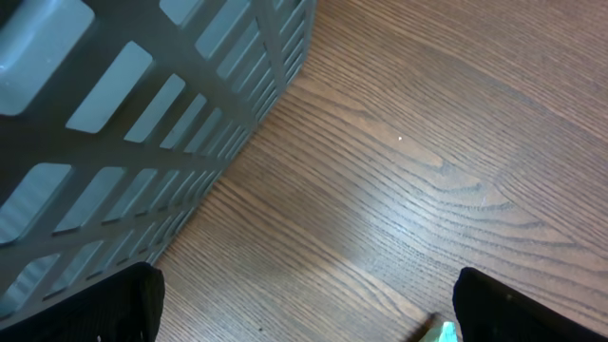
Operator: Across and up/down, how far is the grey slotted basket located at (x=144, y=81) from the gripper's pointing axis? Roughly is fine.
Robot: Shift 5 cm left and 6 cm up.
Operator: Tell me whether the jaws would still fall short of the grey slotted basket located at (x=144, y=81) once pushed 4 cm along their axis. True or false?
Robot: False
